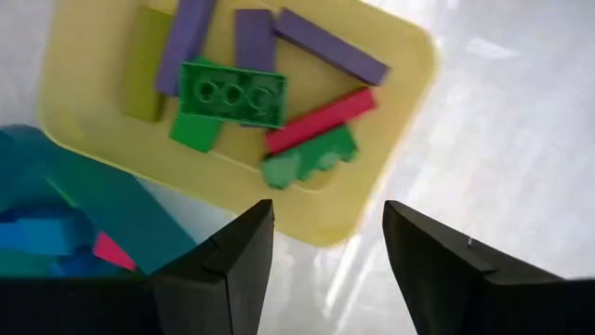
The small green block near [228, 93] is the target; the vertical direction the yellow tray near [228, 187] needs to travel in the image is up.
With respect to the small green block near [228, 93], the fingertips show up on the right side of the frame.
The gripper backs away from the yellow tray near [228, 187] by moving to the right.
